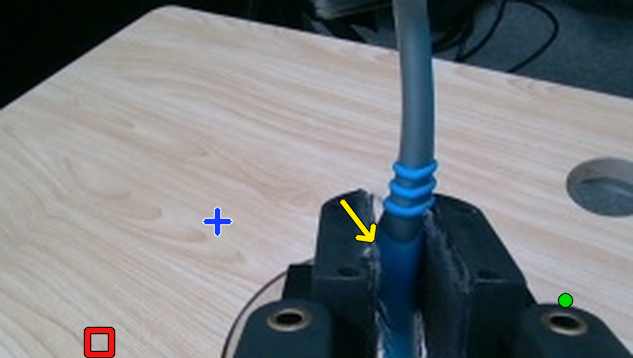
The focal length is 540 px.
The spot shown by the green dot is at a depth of 26 centimetres.
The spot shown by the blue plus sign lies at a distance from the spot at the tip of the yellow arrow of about 29 centimetres.
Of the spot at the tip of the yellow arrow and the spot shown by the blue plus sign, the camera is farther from the spot shown by the blue plus sign.
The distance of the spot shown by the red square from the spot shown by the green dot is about 26 centimetres.
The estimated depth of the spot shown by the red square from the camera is 32 centimetres.
